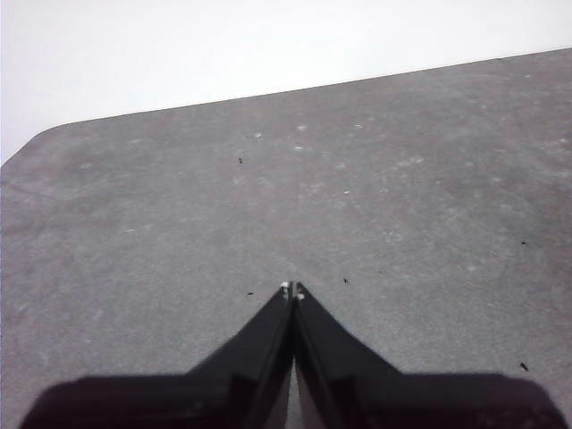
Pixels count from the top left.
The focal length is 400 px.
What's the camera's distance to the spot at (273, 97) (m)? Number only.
0.73
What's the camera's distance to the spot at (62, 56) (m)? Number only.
0.68
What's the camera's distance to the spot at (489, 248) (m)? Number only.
0.33
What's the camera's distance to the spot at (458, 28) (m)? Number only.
0.74
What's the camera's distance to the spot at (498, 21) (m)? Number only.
0.75
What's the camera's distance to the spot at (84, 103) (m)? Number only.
0.72
